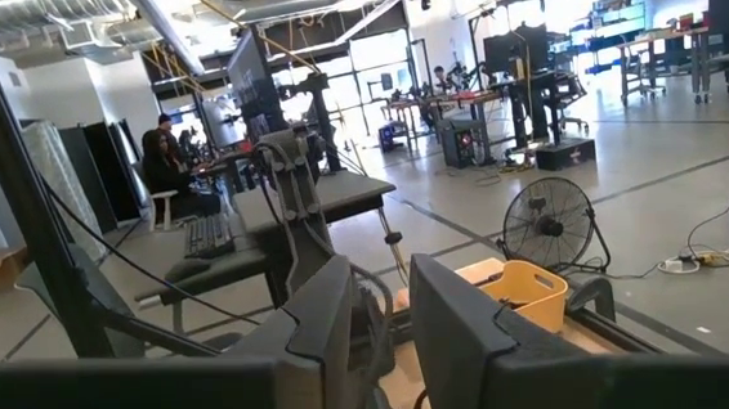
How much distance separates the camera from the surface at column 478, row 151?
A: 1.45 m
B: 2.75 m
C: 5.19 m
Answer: C
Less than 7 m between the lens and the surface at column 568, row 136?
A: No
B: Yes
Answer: B
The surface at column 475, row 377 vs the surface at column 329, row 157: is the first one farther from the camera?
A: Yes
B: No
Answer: B
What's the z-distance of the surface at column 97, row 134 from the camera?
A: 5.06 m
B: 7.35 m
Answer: A
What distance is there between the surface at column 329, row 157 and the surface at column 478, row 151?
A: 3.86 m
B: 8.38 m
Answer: A
